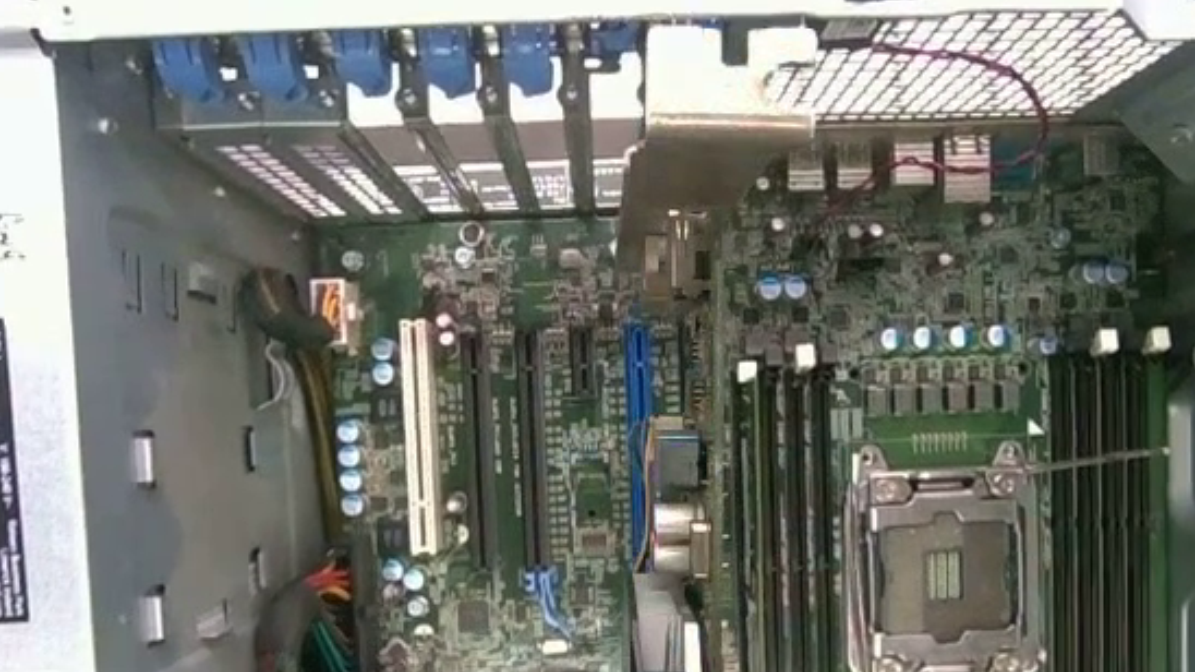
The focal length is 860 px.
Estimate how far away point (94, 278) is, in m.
0.19
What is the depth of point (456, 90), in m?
0.21
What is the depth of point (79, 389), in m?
0.18
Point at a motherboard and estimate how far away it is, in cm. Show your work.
Location: (910, 372)
Edge pixels: (348, 518), (1163, 501)
Span in pixels = √((1163 − 348)² + (518 − 501)²) = 815 px
Real span ≈ 31.6 cm
Depth = focal length × real span ÷ span in pixels = 860 × 31.6 ÷ 815 = 33.3 cm
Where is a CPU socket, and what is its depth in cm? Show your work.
Location: (940, 561)
Edge pixels: (844, 578), (1037, 569)
Span in pixels = √((1037 − 844)² + (578 − 569)²) = 193 px
Real span ≈ 7.7 cm
Depth = focal length × real span ÷ span in pixels = 860 × 7.7 ÷ 193 = 34.3 cm
